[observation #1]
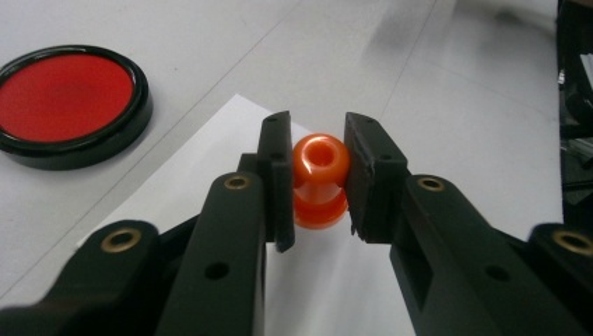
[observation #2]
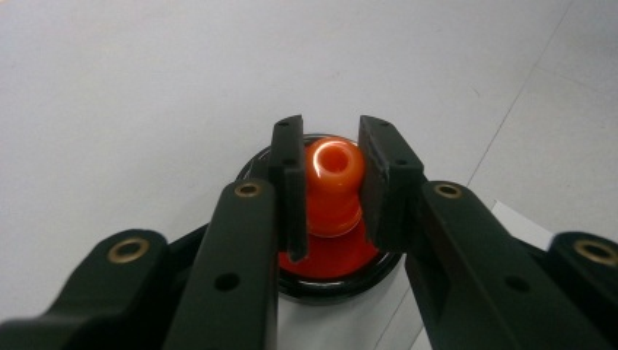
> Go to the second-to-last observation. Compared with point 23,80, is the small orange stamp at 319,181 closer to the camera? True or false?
true
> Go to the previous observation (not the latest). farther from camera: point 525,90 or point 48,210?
point 525,90
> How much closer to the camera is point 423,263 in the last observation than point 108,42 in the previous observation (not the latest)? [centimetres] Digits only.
10.5
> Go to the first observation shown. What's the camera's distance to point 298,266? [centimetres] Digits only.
12.6
